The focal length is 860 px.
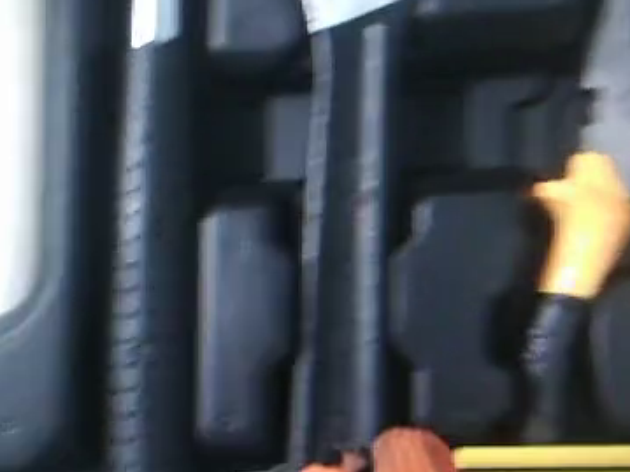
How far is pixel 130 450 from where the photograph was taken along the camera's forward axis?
0.633 ft

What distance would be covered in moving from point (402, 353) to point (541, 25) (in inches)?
3.10

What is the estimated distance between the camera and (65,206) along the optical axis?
0.201 meters

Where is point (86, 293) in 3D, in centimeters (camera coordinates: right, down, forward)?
(-5.2, 1.4, 20.3)

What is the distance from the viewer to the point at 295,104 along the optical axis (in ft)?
0.693

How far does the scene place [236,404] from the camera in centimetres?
19.4

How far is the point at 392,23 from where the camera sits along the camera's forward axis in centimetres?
19.7

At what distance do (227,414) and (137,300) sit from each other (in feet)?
0.107

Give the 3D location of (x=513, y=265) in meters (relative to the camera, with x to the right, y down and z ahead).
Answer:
(0.043, 0.007, 0.184)

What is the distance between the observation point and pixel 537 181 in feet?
0.632

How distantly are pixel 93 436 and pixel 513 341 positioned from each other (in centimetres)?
9.8

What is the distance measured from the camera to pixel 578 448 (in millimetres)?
179

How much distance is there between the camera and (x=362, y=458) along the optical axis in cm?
10.6

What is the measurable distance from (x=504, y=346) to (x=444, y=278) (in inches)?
0.79

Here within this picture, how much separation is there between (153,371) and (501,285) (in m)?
0.079

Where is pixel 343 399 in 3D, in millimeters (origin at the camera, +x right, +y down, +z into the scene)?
(6, 36, 189)

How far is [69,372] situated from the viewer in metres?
0.198

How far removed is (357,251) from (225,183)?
40mm
